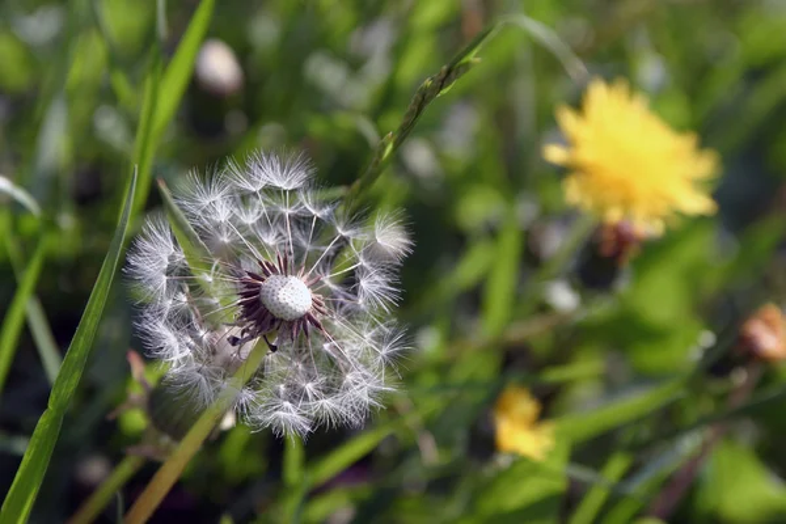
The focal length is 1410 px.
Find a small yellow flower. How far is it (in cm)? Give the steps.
Position in the image: (630, 161)
Edges: (557, 113), (713, 212)
Apparent span = sqrt((713 - 557)^2 + (212 - 113)^2) = 185 px
Actual span: about 3.7 cm
Distance from the camera = focal length * actual span / apparent span = 1410 * 3.7 / 185 = 28.2 cm
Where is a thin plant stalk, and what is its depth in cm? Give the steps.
Position in the image: (557, 262)
Edges: (518, 315), (591, 216)
Apparent span = sqrt((591 - 518)^2 + (315 - 216)^2) = 123 px
Actual span: about 2.6 cm
Distance from the camera = focal length * actual span / apparent span = 1410 * 2.6 / 123 = 29.8 cm
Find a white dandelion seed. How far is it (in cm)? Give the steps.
Position in the image: (273, 298)
Edges: (173, 193), (385, 392)
Apparent span = sqrt((385 - 173)^2 + (392 - 193)^2) = 291 px
Actual span: about 4.1 cm
Distance from the camera = focal length * actual span / apparent span = 1410 * 4.1 / 291 = 19.9 cm
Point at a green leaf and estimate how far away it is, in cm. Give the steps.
Position in the image: (147, 132)
Edges: (135, 215), (156, 50)
Apparent span = sqrt((156 - 135)^2 + (215 - 50)^2) = 166 px
Actual span: about 2.7 cm
Distance from the camera = focal length * actual span / apparent span = 1410 * 2.7 / 166 = 22.9 cm
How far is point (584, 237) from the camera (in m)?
0.298
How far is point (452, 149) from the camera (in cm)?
32.9
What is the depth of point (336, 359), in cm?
20.0
